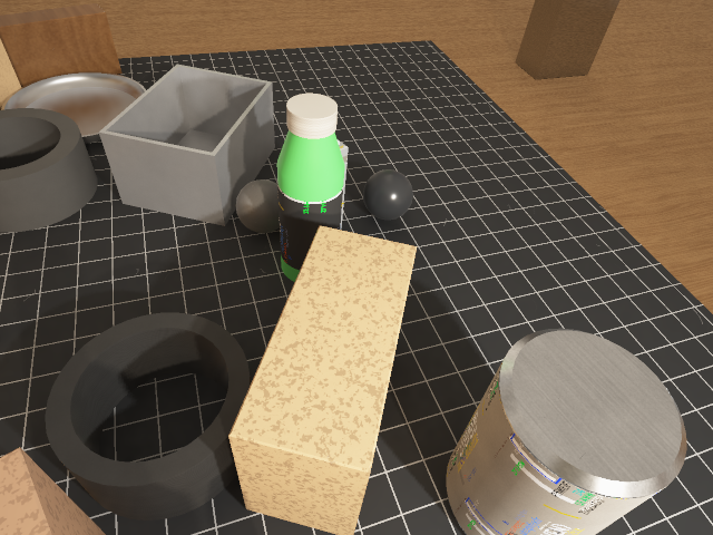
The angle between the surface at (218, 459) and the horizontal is 90°.
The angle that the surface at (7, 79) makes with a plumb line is 0°.
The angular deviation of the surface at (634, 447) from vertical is 90°.
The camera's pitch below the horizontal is 46°.
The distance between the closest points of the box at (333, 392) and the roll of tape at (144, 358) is 1.0 centimeters.
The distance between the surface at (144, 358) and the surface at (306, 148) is 15.7 centimeters.
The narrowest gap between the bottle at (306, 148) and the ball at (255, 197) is 1.4 centimeters.
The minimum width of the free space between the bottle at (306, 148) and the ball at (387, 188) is 4.8 centimeters.
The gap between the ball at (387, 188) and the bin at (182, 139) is 10.4 centimeters.
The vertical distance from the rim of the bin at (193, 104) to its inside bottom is 6.5 centimeters.
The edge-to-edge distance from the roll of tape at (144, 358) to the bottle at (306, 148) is 8.6 centimeters.
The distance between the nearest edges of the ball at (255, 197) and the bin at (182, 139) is 1.0 centimeters.
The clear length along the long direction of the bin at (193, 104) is 11.7 centimeters.
